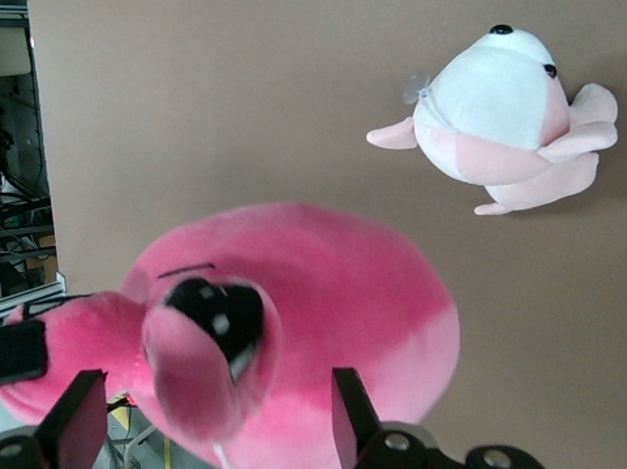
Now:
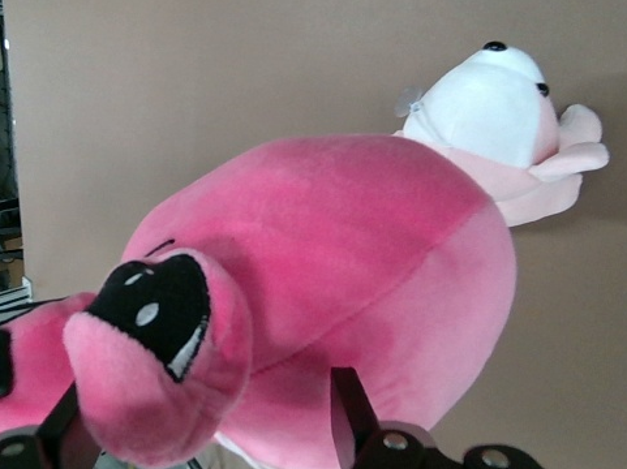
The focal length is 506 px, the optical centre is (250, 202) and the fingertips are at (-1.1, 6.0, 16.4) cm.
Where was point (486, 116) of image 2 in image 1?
[493, 100]
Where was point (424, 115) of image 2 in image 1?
[431, 101]
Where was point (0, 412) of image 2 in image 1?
[38, 391]
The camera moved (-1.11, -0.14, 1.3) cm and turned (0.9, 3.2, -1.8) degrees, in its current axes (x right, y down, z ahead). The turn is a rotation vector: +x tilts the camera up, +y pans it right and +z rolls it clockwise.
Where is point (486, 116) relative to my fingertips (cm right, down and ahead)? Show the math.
Same point in image 1: (493, 100)
Lens distortion: small
Corrected for the turn = (493, 100) rotated by (-0.9, -3.2, 1.8) degrees = (461, 118)
Disparity in x = 461 - 486 = -25 px
Pixels from centre = 461 - 250 = 211 px
Depth = (focal length * move right - pixels from centre * move ahead) / disparity = (506 * (-1.11) - 211 * 1.3) / (-25) = (-561.66 - 274.3) / (-25) = -835.96 / (-25) = 33.4 cm
Right of the camera = (x - centre x) * depth / focal length = (486 - 250) * 33.4 / 506 = 15.6 cm
Down from the camera = (y - centre y) * depth / focal length = (116 - 202) * 33.4 / 506 = -5.7 cm
Offset = (right, down, depth) - fingertips = (15.6, -5.7, 33.4) - (-1.1, 6.0, 16.4) = (16.7, -11.7, 17.0) cm
Between the fingers? no
